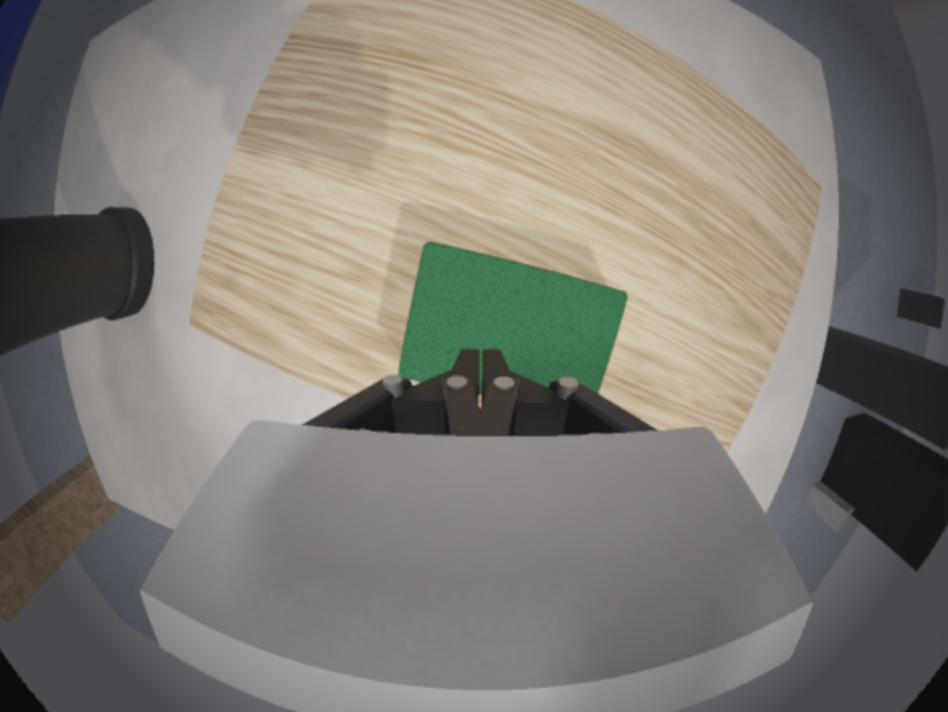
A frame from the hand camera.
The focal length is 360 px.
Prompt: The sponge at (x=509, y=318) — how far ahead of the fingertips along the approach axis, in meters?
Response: 0.077 meters.

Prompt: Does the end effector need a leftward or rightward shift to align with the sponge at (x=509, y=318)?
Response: Right.

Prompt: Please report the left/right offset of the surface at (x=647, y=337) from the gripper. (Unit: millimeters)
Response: Right by 109 millimeters.

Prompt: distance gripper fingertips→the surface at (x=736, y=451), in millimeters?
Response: 287 millimeters.

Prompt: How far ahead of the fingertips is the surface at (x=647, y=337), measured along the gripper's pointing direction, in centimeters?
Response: 10.6 centimeters.

